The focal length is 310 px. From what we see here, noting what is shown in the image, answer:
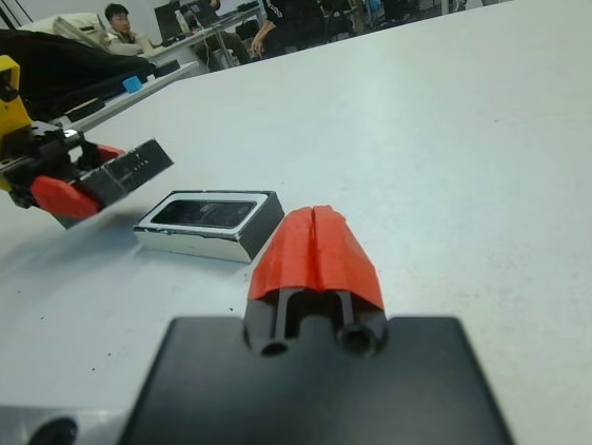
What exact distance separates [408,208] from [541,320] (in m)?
0.09

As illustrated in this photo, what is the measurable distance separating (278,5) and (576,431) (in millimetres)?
2349

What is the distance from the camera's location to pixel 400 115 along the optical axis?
0.29 metres

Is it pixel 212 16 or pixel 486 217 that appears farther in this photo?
pixel 212 16

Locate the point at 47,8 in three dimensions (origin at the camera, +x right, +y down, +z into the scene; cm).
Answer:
(-157.8, -135.6, 210.4)

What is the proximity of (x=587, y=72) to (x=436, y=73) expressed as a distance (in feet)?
0.45

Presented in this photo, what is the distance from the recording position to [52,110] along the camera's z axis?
97.9 centimetres

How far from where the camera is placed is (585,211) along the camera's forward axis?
0.14m

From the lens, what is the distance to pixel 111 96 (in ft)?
3.36

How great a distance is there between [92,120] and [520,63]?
0.95 meters

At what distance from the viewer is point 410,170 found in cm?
21.8

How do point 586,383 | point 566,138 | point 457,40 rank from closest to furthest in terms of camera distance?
point 586,383, point 566,138, point 457,40

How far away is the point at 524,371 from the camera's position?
9.8 centimetres

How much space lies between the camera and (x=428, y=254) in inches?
5.99

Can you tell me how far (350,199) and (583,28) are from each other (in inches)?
13.68

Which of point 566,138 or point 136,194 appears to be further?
point 136,194

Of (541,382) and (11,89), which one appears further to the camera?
(11,89)

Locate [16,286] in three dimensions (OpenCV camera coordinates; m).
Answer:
(-0.240, 0.055, 0.274)

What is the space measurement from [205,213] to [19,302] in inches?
6.79

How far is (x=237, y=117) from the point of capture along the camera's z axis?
0.47 m

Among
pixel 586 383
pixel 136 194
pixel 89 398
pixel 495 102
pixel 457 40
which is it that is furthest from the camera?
pixel 457 40

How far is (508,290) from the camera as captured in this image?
0.403 ft

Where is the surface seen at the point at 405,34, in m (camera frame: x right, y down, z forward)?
(0.181, -0.311, 0.533)
